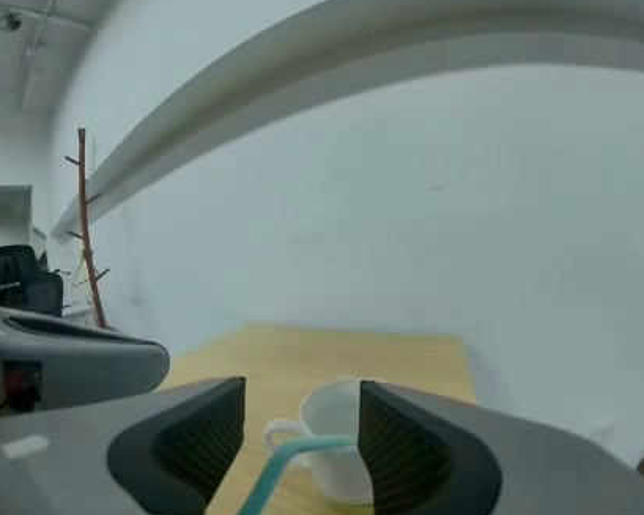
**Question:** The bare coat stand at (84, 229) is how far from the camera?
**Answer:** I'd say 80.2cm.

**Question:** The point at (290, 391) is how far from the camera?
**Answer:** I'd say 34.9cm.

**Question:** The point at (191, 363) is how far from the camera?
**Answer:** I'd say 44.9cm.

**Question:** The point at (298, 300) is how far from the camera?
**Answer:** I'd say 61.6cm.

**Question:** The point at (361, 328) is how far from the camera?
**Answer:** I'd say 55.2cm.

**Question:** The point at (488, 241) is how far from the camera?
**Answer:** I'd say 42.7cm.

